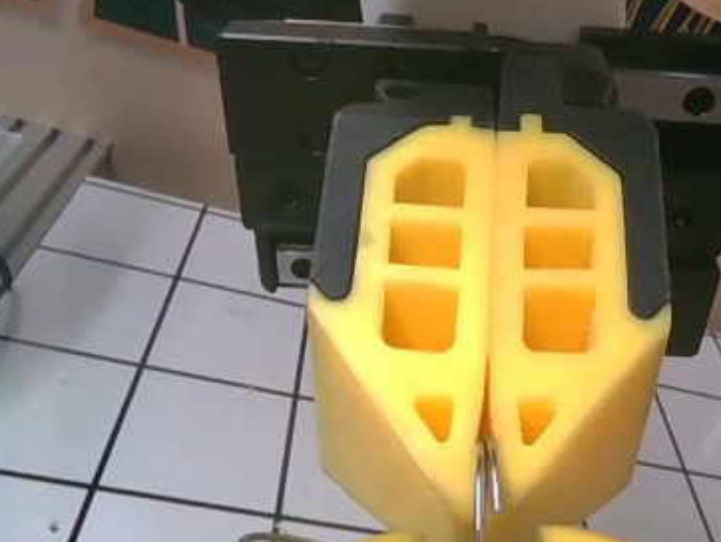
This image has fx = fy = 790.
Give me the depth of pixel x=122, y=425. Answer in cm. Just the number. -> 48.4
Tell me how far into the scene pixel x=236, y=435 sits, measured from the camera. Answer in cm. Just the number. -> 49.8
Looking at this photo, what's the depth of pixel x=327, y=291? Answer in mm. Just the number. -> 110
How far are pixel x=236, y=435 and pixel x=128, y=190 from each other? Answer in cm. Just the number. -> 27.9
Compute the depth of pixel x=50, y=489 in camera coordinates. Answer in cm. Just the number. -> 43.7
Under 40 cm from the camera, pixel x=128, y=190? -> No
